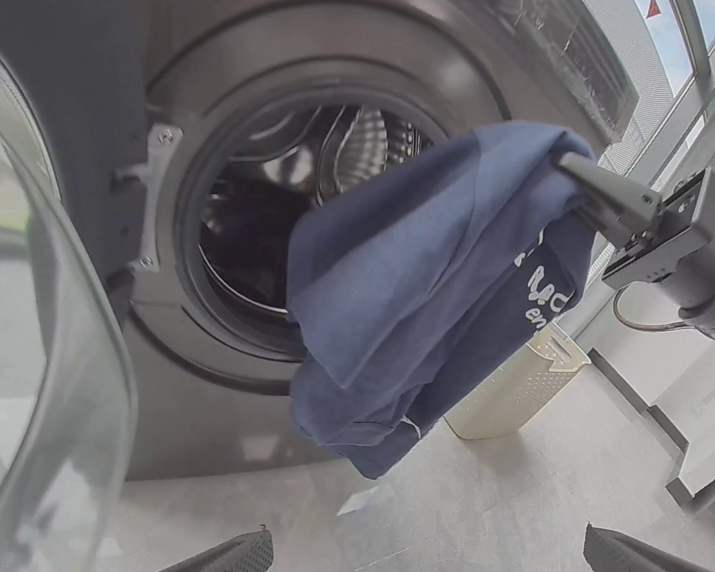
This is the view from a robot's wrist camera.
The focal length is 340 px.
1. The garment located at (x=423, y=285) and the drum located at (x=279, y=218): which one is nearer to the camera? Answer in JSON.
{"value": "garment"}
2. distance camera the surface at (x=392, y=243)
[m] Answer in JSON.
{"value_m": 0.188}
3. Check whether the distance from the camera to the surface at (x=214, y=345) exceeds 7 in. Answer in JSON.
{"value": true}
